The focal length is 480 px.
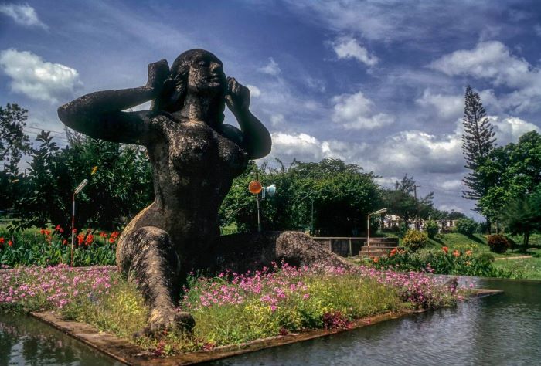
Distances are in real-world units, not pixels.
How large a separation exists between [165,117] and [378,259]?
1024 centimetres

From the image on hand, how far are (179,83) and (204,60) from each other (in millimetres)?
405

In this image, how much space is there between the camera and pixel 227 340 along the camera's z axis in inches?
139

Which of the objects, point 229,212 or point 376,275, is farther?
point 229,212

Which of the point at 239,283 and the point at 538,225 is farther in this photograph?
the point at 538,225

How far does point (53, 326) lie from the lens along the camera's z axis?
4.48 metres

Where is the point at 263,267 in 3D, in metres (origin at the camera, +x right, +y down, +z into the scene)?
(-0.09, 0.99, 5.60)

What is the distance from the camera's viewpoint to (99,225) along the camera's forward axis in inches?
500

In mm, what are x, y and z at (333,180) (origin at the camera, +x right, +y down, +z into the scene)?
(5476, -235, 41625)

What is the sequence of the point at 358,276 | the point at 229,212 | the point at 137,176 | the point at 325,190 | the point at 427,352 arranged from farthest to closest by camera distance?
the point at 325,190, the point at 229,212, the point at 137,176, the point at 358,276, the point at 427,352

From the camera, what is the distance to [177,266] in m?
4.92

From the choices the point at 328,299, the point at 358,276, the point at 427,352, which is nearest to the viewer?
the point at 427,352

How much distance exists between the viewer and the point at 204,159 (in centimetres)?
535

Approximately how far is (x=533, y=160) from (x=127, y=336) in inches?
2075

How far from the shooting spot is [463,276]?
36.6 feet

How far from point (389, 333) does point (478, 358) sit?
0.94 metres

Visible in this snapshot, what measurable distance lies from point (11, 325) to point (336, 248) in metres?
23.9

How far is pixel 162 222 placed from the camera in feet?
17.4

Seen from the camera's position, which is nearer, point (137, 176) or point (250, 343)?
point (250, 343)

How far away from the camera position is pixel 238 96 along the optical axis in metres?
5.96

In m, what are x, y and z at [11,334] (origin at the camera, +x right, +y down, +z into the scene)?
(-2.26, 1.32, 4.17)

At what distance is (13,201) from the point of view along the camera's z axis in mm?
11336

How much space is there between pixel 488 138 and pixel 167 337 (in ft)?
176
